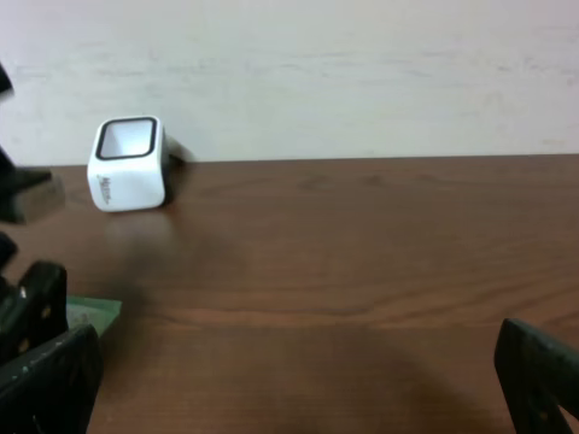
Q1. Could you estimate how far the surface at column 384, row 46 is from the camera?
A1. Roughly 0.522 m

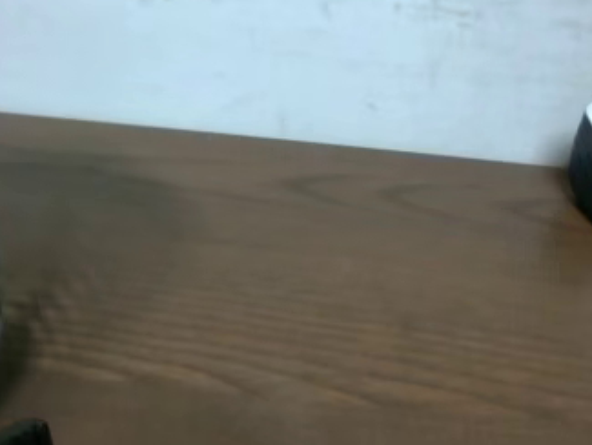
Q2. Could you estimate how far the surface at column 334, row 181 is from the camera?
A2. Roughly 0.547 m

